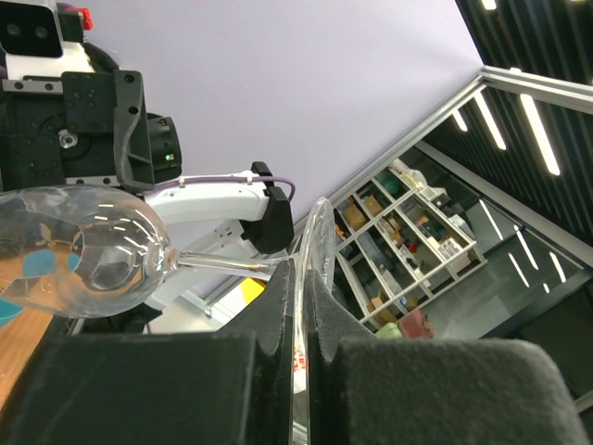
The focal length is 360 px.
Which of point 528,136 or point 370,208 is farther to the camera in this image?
point 370,208

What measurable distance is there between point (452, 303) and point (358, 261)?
1.583 m

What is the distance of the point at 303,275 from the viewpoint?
12.6 centimetres

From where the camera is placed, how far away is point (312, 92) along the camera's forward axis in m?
0.805

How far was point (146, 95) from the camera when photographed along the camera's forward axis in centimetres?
74.1

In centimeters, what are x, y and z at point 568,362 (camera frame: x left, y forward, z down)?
(-256.5, 344.3, 131.1)

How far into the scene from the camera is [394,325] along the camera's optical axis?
14.310 ft

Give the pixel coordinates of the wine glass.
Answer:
[84, 251]

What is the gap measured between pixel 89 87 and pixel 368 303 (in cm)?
486.6

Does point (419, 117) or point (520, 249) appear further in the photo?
point (520, 249)

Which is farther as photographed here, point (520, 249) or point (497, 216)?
point (497, 216)

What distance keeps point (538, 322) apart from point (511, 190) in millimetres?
1625

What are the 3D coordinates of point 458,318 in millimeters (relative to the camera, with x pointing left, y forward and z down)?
(-1822, 4203, 1081)

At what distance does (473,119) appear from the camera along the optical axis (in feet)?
13.966

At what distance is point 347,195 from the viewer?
93.6 centimetres

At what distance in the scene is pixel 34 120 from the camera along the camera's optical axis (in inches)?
11.43

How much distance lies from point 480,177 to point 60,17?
544.3 centimetres

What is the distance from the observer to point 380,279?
4.761m
